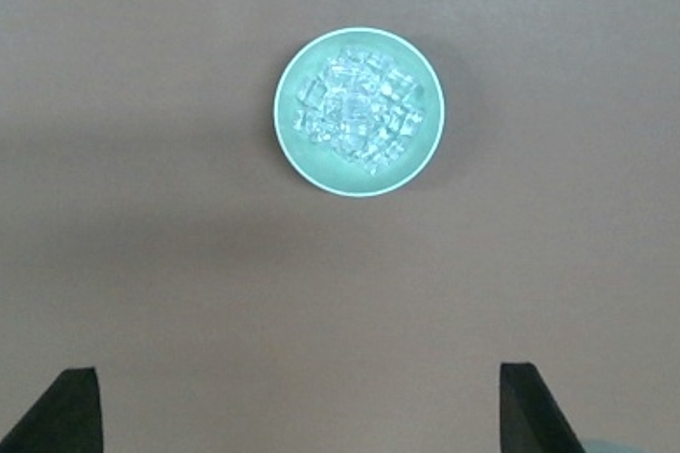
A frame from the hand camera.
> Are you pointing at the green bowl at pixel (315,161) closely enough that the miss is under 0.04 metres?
Yes
